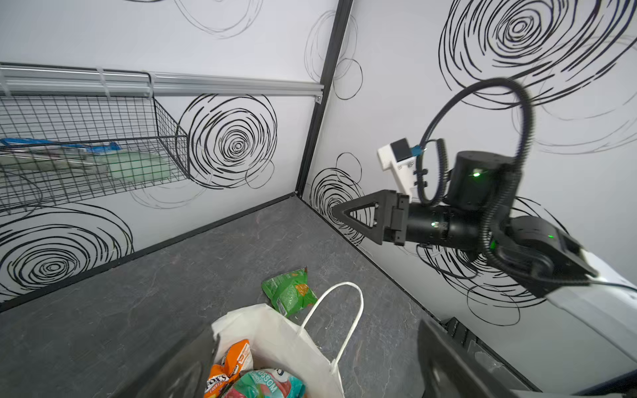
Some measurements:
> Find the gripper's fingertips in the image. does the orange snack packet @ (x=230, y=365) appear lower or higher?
Lower.
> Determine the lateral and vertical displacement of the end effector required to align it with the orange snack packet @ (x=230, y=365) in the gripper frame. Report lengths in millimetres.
148 millimetres to the left, 321 millimetres down.
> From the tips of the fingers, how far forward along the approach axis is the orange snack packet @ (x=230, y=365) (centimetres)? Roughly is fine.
16 centimetres.
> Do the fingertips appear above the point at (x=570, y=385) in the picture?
Yes.
